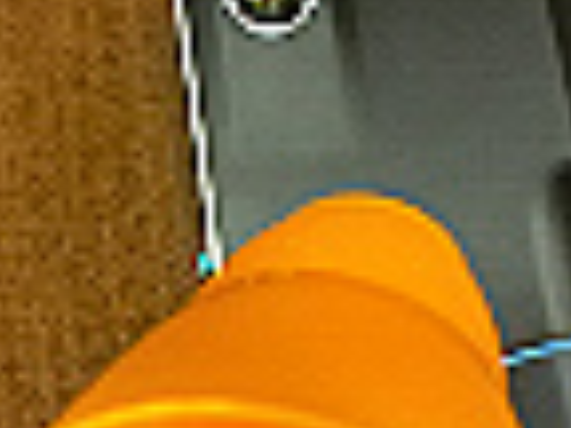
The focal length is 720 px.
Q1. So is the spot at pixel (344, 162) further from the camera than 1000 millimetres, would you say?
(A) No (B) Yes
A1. A

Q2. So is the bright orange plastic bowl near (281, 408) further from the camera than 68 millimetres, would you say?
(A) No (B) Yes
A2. B

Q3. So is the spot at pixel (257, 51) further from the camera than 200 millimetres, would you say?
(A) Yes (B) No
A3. A

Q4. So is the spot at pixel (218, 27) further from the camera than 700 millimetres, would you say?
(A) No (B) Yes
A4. A

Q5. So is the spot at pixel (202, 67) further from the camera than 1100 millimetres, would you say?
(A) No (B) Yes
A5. A

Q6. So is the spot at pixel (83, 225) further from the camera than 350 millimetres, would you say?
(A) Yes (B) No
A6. A

